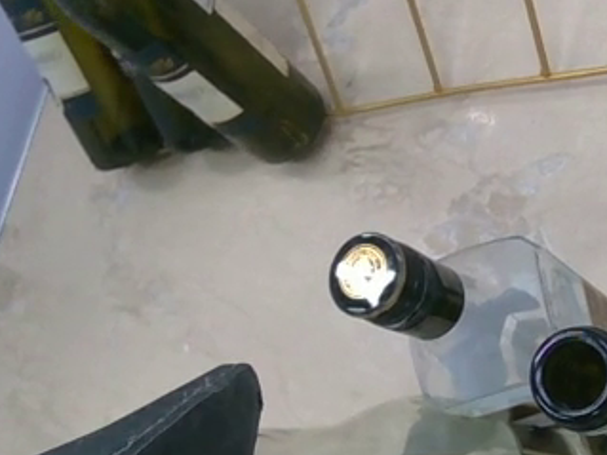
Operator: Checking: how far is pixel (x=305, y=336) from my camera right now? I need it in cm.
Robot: 63.5 centimeters
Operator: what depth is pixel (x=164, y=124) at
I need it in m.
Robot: 0.709 meters
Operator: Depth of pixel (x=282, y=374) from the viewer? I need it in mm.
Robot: 639 millimeters
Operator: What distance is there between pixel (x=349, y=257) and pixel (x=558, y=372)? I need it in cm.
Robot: 9.0 centimeters
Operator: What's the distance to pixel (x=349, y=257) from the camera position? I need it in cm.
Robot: 27.9 centimeters
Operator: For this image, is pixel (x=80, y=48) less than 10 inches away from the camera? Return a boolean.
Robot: false
